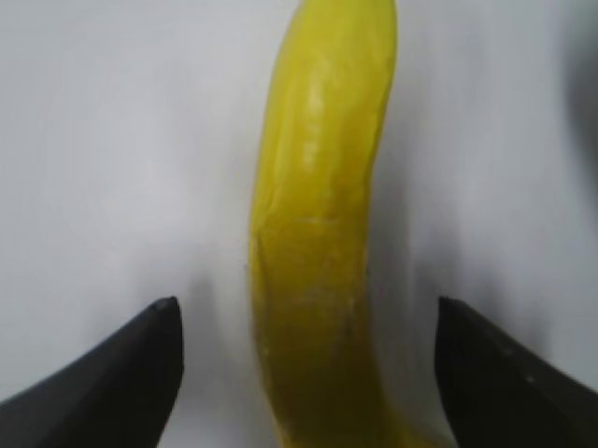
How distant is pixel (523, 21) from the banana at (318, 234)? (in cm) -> 9.3
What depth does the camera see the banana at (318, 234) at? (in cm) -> 11.8
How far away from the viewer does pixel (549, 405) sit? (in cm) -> 7.2
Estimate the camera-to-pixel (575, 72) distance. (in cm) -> 14.2
